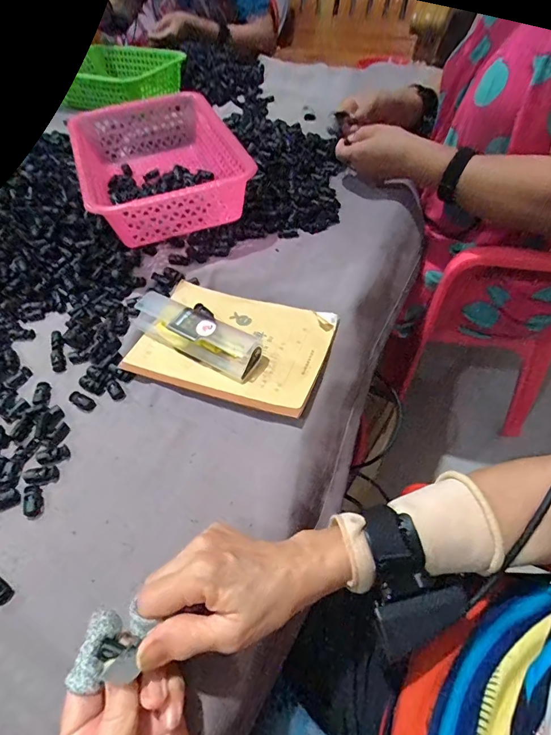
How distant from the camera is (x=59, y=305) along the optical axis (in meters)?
0.521

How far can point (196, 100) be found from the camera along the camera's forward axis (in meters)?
0.631

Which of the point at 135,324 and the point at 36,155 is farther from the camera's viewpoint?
the point at 36,155

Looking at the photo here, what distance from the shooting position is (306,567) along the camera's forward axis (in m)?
0.274

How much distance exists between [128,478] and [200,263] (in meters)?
0.292

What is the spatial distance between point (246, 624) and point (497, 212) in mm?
597

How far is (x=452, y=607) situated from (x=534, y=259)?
0.508 metres

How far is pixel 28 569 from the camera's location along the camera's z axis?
0.326m

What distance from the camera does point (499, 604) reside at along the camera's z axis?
0.316 metres

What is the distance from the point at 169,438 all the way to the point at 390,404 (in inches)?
14.75

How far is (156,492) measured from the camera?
0.363 metres

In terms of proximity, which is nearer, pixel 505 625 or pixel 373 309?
pixel 505 625

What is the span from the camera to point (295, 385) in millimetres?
412

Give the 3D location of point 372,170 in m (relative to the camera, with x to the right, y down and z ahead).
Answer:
(0.153, -0.308, 0.635)

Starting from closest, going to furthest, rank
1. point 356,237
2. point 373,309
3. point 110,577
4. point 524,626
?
point 524,626, point 110,577, point 373,309, point 356,237

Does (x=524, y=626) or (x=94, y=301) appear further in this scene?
(x=94, y=301)

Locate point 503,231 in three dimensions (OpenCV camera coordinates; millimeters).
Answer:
(349, -208, 619)

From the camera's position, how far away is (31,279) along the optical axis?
0.528 meters

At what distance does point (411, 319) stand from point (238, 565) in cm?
56.6

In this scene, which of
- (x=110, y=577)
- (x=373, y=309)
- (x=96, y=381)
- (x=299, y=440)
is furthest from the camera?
(x=373, y=309)

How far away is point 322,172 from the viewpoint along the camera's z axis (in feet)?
2.191

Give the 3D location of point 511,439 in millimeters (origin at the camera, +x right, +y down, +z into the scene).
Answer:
(602, 183, 1032)

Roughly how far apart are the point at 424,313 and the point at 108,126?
0.609m
